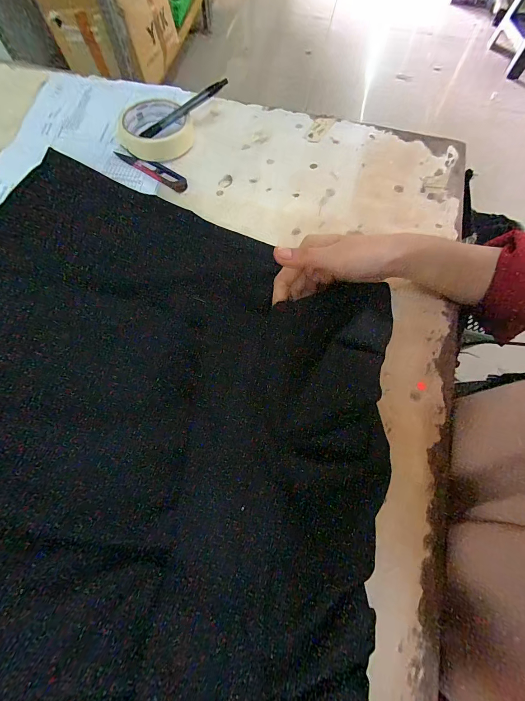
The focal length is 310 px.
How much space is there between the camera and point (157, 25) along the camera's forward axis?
1.255 m

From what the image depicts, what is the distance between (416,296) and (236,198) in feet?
0.806

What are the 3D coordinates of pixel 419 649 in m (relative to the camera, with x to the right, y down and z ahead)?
(0.123, 0.233, 0.242)

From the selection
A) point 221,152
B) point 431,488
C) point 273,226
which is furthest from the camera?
point 221,152

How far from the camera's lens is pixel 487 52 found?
170.5cm

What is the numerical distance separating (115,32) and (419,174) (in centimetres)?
140.2

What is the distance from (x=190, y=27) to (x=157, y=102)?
1.871 m

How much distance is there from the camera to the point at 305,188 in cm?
39.1

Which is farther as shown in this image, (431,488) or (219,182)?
(219,182)

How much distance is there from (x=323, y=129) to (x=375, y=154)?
0.267 ft

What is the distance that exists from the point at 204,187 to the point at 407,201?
25.5 cm

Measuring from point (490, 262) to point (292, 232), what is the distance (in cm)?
20.7

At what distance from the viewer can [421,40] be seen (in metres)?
1.825

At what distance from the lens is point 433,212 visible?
381 mm

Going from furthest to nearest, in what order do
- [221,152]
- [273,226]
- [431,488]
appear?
[221,152], [273,226], [431,488]

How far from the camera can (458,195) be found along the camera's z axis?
39.5 cm

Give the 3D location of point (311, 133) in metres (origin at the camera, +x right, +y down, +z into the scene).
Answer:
(0.068, -0.298, 0.426)

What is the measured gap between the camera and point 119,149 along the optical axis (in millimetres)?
409

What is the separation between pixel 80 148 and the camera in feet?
1.339

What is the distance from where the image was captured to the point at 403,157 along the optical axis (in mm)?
414

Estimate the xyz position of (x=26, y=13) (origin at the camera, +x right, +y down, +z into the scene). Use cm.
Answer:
(-82.7, -118.0, 108.7)

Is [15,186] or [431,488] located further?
[15,186]
